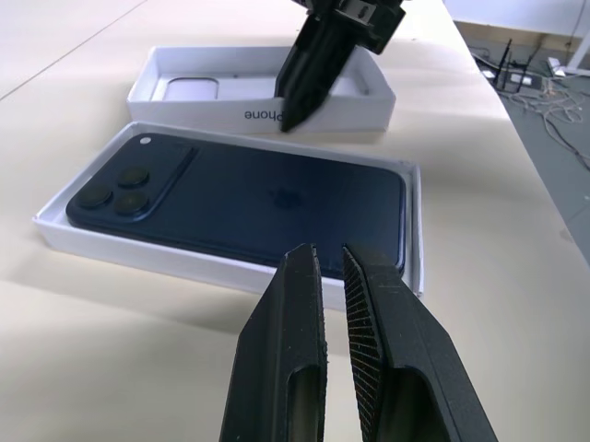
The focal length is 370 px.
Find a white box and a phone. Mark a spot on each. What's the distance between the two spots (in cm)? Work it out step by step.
White box: pixel (216, 89), depth ~ 30.1 cm
Phone: pixel (197, 179), depth ~ 18.8 cm
Difference across the image ~ 8.9 cm
Depth difference = 30.1 - 18.8 = 11.3 cm
Straight-line distance = sqrt(difference across the image**2 + depth difference**2) = sqrt(8.9**2 + 11.3**2) = 14.4 cm
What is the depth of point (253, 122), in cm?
25.6
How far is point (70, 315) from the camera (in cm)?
15.3
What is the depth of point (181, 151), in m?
0.204
